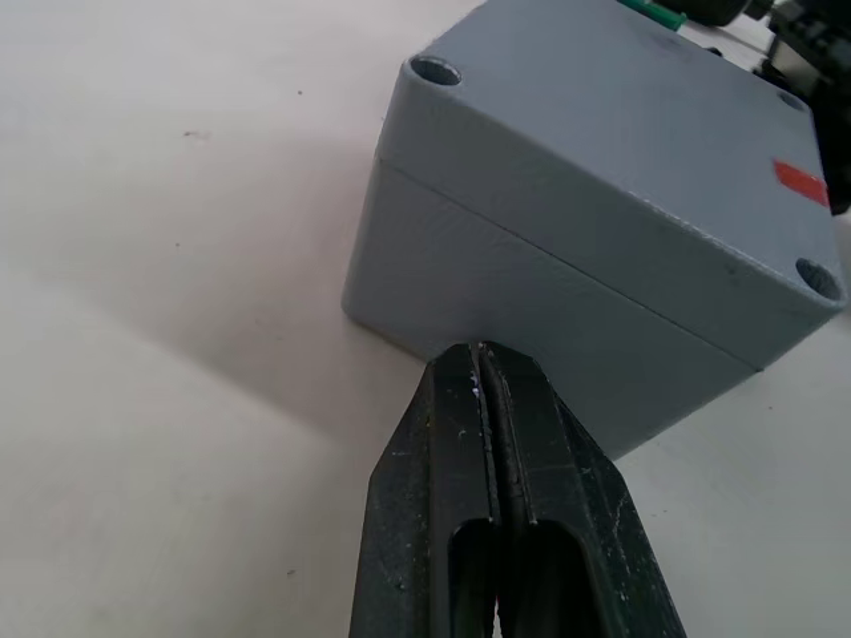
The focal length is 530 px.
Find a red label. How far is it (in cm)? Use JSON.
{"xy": [793, 178], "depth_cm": 9.0}
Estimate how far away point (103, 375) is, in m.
0.089
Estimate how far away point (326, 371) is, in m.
0.102
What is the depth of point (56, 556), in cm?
7.2
